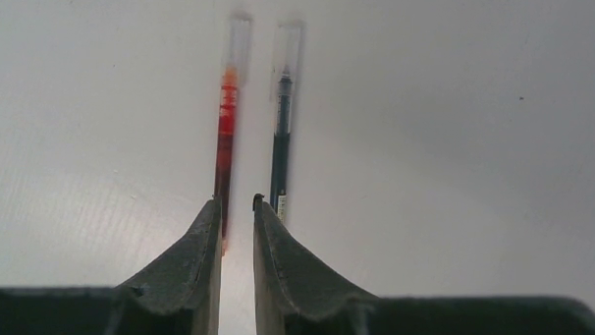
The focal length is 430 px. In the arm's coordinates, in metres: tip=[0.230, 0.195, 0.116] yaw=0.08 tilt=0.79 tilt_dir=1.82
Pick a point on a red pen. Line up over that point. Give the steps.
Red pen: pixel (241, 24)
Spot straight below the gripper: (270, 167)
Error right in the picture ≈ -0.019 m
Error up in the picture ≈ 0.086 m
Picture right, in the arm's axes = (cos(yaw), sin(yaw)) = (cos(0.08), sin(0.08)) = (0.997, 0.080)
Picture up, in the arm's axes = (-sin(yaw), cos(yaw)) = (-0.080, 0.997)
Move = error right × picture right + error up × picture up = -0.019 × (0.997, 0.080) + 0.086 × (-0.080, 0.997) = (-0.026, 0.084) m
New position = tip + move = (0.230, 0.195) + (-0.026, 0.084) = (0.204, 0.279) m
Length of the move = √((-0.026)² + 0.084²) = 0.088 m
Lined up before the move (within 0.02 m)? 0.088 ≥ 0.02, so no
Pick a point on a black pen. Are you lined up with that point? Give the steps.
Black pen: pixel (287, 43)
Spot straight below the gripper: (270, 167)
Error right in the picture ≈ 0.009 m
Error up in the picture ≈ 0.074 m
Picture right, in the arm's axes = (cos(yaw), sin(yaw)) = (cos(0.08), sin(0.08)) = (0.997, 0.080)
Picture up, in the arm's axes = (-sin(yaw), cos(yaw)) = (-0.080, 0.997)
Move = error right × picture right + error up × picture up = 0.009 × (0.997, 0.080) + 0.074 × (-0.080, 0.997) = (0.003, 0.074) m
New position = tip + move = (0.230, 0.195) + (0.003, 0.074) = (0.233, 0.269) m
Length of the move = √(0.003² + 0.074²) = 0.074 m
Lined up (within 0.02 m)? 0.074 ≥ 0.02, so no
